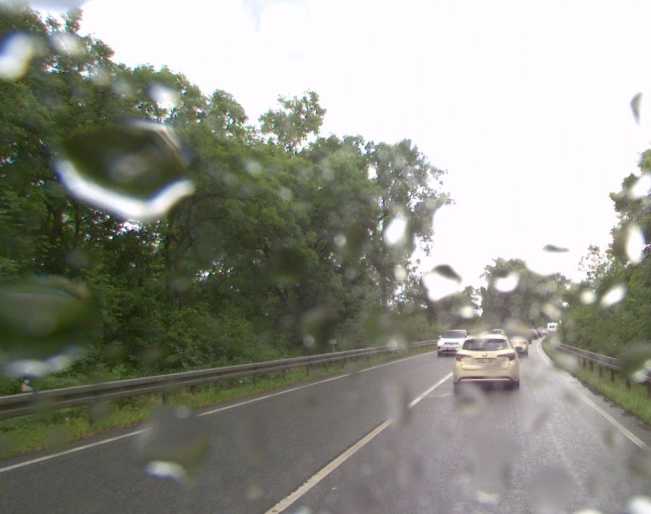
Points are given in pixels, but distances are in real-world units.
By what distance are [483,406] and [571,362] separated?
13333 millimetres

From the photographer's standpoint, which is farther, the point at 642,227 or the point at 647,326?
the point at 642,227

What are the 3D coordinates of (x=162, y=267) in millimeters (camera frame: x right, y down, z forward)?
(-4998, 460, 20464)

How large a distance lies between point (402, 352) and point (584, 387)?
70.8ft

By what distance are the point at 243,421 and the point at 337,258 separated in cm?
2397

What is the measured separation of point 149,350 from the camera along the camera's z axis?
1811 cm

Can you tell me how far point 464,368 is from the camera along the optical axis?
1295cm

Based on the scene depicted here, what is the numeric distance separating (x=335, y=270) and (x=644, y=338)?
58.7 ft

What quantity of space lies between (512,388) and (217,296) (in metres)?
14.2

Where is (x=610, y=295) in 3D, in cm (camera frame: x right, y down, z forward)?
(1394, 169, 2461)

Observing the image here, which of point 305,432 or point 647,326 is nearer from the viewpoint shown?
point 305,432

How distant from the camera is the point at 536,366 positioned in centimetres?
2108

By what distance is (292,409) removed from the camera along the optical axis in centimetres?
1139

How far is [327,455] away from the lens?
22.4ft

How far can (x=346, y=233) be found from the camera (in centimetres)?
2722

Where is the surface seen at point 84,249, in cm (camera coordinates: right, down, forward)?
(-643, -6, 1838)

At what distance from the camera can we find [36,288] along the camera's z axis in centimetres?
1537

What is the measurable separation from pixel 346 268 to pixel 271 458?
23.0m

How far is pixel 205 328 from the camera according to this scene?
18.4 metres

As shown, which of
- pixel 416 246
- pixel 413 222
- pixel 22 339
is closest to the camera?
pixel 22 339

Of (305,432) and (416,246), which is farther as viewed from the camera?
(416,246)

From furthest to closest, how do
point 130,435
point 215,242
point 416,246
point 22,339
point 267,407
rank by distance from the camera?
point 416,246, point 215,242, point 22,339, point 267,407, point 130,435

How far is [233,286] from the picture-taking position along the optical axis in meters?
24.1
